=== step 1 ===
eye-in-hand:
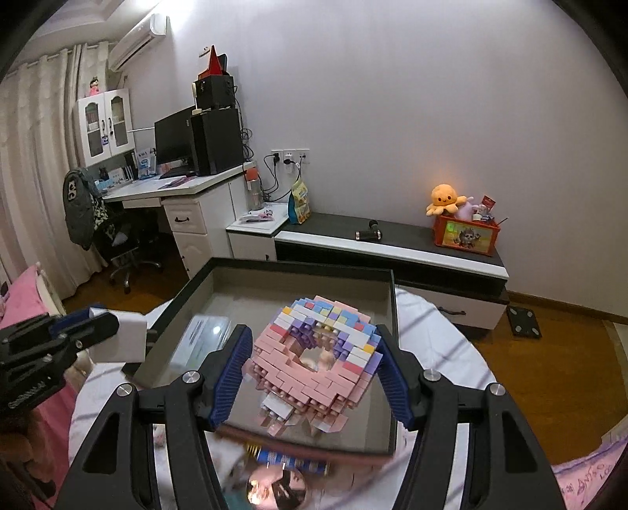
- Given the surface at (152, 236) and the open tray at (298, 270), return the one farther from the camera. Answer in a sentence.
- Looking at the surface at (152, 236) and the open tray at (298, 270), the one further back is the surface at (152, 236).
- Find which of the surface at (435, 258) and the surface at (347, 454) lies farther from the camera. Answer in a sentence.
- Seen from the camera, of the surface at (435, 258) and the surface at (347, 454) the further one is the surface at (435, 258).
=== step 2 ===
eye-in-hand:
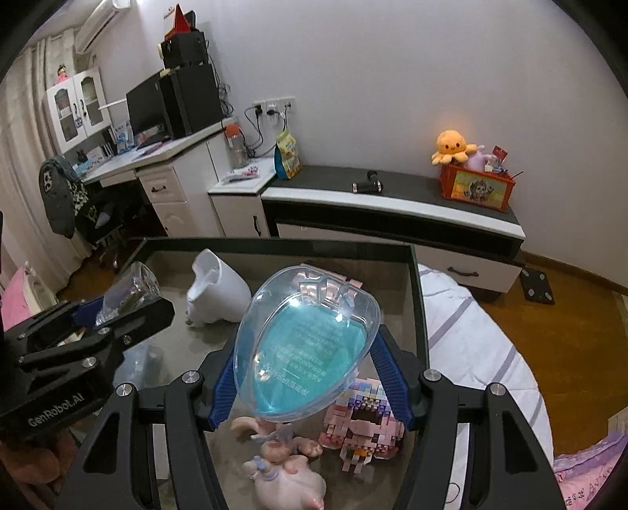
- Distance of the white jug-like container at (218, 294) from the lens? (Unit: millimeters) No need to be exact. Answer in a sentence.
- The distance between the camera and the white jug-like container at (218, 294) comes out to 176 mm.
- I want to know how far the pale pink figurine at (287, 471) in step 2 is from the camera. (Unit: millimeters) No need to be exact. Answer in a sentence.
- The pale pink figurine at (287, 471) in step 2 is at a depth of 91 mm.
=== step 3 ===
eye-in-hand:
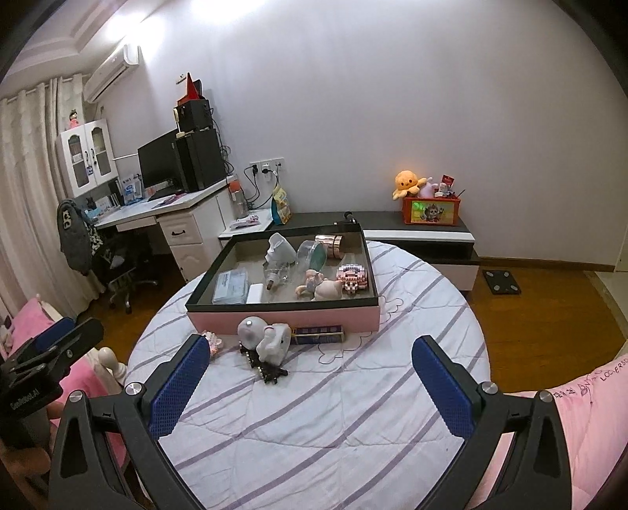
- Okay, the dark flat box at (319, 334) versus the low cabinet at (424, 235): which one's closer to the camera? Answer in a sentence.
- Between the low cabinet at (424, 235) and the dark flat box at (319, 334), the nearer to the camera turns out to be the dark flat box.
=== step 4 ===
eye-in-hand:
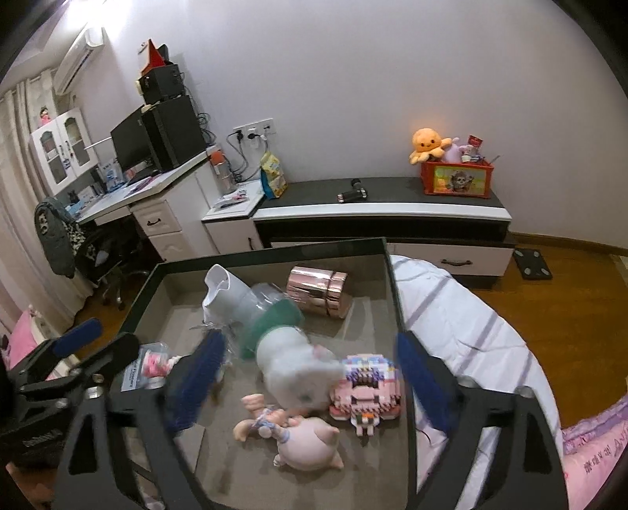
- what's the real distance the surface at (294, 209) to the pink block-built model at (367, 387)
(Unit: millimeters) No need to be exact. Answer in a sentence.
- Measured in 3D, the distance from the surface at (294, 209) to the pink block-built model at (367, 387) is 966 mm.
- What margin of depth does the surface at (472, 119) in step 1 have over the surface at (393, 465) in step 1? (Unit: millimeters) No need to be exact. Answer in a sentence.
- The extra depth of the surface at (472, 119) in step 1 over the surface at (393, 465) in step 1 is 660 mm.
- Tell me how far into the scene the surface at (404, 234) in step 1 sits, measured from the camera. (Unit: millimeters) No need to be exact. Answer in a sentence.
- Seen from the camera, the surface at (404, 234) in step 1 lies at a depth of 1153 mm.
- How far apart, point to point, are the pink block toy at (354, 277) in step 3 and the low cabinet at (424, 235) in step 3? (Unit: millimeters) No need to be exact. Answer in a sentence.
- The distance from the pink block toy at (354, 277) in step 3 to the low cabinet at (424, 235) in step 3 is 919 mm.
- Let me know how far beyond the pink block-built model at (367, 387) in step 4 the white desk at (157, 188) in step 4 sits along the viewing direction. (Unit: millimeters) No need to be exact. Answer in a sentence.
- The difference in camera distance, the white desk at (157, 188) in step 4 minus the pink block-built model at (367, 387) in step 4, is 714 mm.
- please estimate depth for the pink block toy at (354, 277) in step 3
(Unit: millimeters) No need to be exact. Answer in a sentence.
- The camera depth at the pink block toy at (354, 277) in step 3 is 377 mm.
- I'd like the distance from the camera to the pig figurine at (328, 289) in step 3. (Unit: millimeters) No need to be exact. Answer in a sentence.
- The depth of the pig figurine at (328, 289) in step 3 is 340 mm.
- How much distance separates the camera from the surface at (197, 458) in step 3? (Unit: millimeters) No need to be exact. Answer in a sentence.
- The depth of the surface at (197, 458) in step 3 is 178 mm.
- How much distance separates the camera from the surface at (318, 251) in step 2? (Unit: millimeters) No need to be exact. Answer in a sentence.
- The distance between the lens and the surface at (318, 251) in step 2 is 199 mm.
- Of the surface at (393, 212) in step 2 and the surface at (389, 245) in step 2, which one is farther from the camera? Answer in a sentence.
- Between the surface at (389, 245) in step 2 and the surface at (393, 212) in step 2, the one lying at greater depth is the surface at (393, 212) in step 2.
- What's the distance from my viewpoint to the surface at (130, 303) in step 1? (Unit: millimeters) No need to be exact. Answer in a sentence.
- Along the camera's viewing axis, the surface at (130, 303) in step 1 is 1400 mm out.
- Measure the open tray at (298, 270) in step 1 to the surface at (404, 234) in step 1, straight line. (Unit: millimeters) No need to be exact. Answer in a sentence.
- From the open tray at (298, 270) in step 1 to the surface at (404, 234) in step 1 it is 970 mm.
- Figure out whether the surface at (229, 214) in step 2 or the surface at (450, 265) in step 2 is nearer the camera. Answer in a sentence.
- Weighing the surface at (450, 265) in step 2 against the surface at (229, 214) in step 2 for camera distance, the nearer is the surface at (450, 265) in step 2.
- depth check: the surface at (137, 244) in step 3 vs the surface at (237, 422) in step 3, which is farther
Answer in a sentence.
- Between the surface at (137, 244) in step 3 and the surface at (237, 422) in step 3, the one lying at greater depth is the surface at (137, 244) in step 3.
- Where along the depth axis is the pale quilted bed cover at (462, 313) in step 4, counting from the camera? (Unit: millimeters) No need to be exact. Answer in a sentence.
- The camera depth at the pale quilted bed cover at (462, 313) in step 4 is 195 mm.
